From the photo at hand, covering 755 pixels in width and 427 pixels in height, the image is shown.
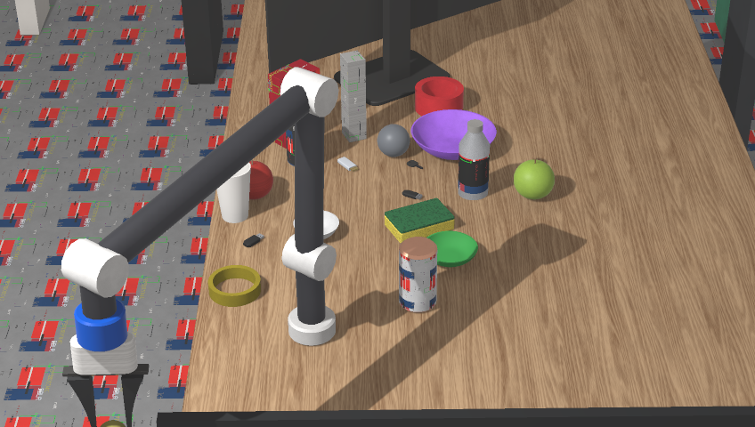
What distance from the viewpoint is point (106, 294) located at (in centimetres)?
198.7

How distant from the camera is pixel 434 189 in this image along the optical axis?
9.520 ft

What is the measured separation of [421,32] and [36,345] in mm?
1164

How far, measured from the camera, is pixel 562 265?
8.823ft

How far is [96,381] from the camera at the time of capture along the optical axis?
3356 millimetres

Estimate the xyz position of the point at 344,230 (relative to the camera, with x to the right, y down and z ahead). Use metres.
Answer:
(-0.063, 0.033, 2.787)

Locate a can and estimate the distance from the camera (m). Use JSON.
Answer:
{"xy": [418, 274], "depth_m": 2.525}

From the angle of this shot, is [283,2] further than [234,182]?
Yes

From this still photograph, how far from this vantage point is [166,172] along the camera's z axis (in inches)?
161.06

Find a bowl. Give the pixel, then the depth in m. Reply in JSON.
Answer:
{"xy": [447, 132], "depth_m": 3.068}

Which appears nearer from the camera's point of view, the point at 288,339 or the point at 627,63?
the point at 288,339

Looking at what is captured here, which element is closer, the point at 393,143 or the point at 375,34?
the point at 393,143

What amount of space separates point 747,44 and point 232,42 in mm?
1747

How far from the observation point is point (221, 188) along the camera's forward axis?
2.764 m

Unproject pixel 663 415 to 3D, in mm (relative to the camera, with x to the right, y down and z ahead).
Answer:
(420, 297, 2163)

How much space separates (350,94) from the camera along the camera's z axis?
299.0 centimetres

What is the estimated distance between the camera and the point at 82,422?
3.240m

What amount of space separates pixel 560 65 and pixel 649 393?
44.12 inches

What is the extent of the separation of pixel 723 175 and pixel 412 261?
77.5 centimetres
